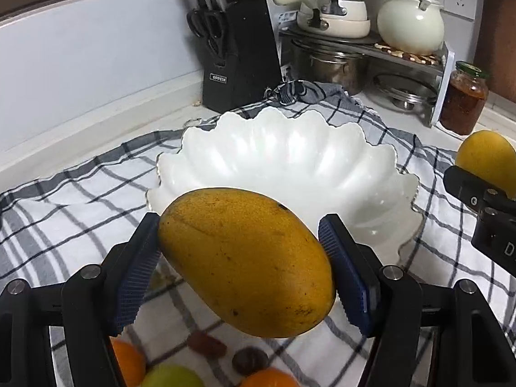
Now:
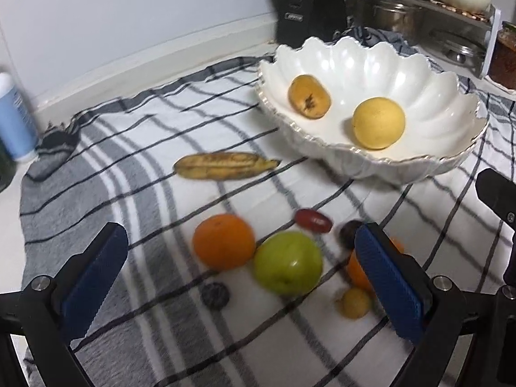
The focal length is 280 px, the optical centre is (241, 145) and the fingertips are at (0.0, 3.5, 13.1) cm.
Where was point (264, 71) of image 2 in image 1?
[163, 168]
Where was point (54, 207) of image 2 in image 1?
out of view
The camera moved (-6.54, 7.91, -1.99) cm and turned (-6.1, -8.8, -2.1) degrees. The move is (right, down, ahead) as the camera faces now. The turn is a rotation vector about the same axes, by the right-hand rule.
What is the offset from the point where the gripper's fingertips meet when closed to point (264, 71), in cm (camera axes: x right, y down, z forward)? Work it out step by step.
In image 1: (163, 168)
Lens distortion: small
Corrected for the turn = (163, 168) rotated by (6.1, 8.8, 2.1) degrees = (208, 136)
Shift in y = 136 - 71 = 65 px
Pixels from centre = 136 - 145 = -9 px
Depth = (focal length · move down - pixels from centre · move ahead) / shift = (280 · 7.91 - (-9) · (-1.99)) / 65 = (2214.8 - 17.91) / 65 = 2196.89 / 65 = 33.8 cm
Right of the camera ≈ 2.9 cm
Down from the camera ≈ -9.2 cm
Offset = (right, down, depth) - fingertips = (2.9, -9.2, 33.8) - (0.0, 3.5, 13.1) = (2.9, -12.7, 20.7) cm
Would closing now pinch that exact spot? no
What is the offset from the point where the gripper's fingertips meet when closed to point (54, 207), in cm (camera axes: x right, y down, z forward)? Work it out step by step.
In image 1: out of view, so can't triangulate
Depth by eye ≈ 25.6 cm
Right of the camera ≈ -20.9 cm
Down from the camera ≈ 6.9 cm
Offset = (right, down, depth) - fingertips = (-20.9, 6.9, 25.6) - (0.0, 3.5, 13.1) = (-20.9, 3.4, 12.5) cm
Would closing now pinch that exact spot? no
